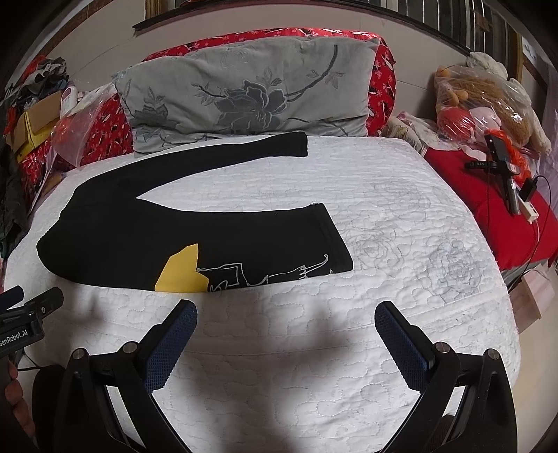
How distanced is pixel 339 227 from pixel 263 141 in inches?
8.86

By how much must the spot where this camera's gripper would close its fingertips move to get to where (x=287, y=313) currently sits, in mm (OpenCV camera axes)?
(2, 30, 57)

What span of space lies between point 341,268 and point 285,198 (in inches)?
5.13

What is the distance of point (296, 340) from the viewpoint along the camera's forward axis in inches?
6.68

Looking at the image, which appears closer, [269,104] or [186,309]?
[186,309]

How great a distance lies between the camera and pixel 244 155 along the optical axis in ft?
1.17

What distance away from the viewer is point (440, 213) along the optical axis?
0.890ft

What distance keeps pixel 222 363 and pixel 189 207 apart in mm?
205

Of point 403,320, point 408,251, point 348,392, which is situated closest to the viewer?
point 403,320

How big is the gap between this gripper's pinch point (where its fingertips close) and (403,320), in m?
0.07

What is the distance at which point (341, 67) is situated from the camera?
32.9cm

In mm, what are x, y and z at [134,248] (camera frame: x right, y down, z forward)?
(-184, 11, 218)

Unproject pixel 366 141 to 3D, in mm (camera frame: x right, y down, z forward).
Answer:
(192, -229, 437)

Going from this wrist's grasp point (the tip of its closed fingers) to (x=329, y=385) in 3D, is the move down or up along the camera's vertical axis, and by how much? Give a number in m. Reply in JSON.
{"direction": "down", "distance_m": 0.083}

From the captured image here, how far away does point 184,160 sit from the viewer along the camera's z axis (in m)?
0.34

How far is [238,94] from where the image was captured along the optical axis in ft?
1.23

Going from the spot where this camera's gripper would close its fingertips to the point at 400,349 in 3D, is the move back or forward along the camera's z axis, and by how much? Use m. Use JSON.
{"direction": "back", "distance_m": 0.054}

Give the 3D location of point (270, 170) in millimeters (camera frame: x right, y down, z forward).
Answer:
(-23, -112, 335)

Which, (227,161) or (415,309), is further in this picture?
(227,161)

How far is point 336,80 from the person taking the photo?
0.35 metres

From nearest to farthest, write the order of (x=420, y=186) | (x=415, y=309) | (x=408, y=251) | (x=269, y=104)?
(x=415, y=309) → (x=408, y=251) → (x=420, y=186) → (x=269, y=104)

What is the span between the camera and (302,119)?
1.435ft

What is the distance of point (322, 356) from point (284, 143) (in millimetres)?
339

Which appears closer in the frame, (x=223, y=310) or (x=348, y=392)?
(x=348, y=392)

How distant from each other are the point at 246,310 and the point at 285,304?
0.04 metres

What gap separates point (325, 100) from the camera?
0.39m

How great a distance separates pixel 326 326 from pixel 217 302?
0.341ft
